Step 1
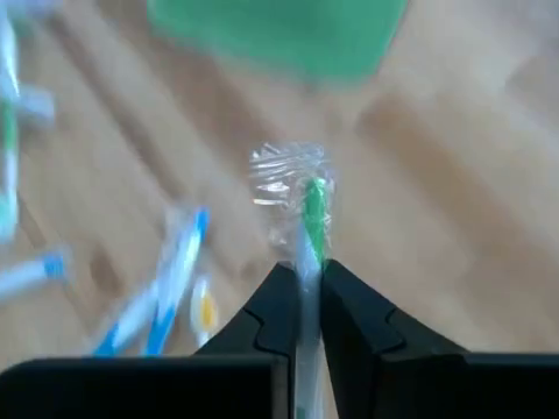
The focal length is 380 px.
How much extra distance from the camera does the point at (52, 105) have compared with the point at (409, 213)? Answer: That's about 2.2 in.
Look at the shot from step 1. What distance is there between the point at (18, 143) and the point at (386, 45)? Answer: roughly 11.3 in
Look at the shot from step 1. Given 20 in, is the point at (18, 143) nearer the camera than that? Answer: yes
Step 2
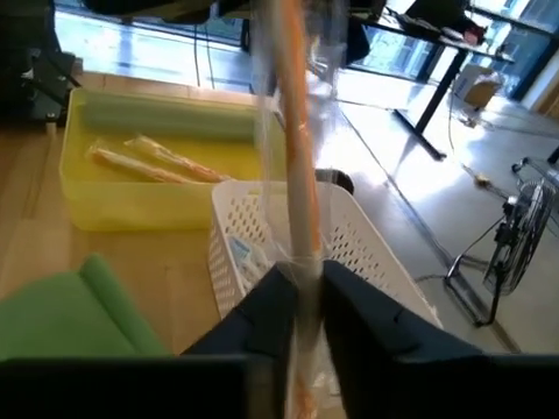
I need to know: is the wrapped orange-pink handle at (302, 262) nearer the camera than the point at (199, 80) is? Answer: yes
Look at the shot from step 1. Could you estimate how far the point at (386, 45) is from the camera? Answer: Roughly 10.5 in.
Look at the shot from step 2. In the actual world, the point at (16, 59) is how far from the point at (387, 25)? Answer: Just about 83.8 in.
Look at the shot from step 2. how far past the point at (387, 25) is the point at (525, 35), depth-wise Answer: About 75.9 in.
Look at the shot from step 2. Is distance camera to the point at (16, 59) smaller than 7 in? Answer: no
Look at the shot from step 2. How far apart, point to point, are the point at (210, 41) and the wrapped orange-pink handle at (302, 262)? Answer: It's about 141.0 in.
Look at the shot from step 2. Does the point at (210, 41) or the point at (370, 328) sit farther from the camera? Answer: The point at (210, 41), by depth.
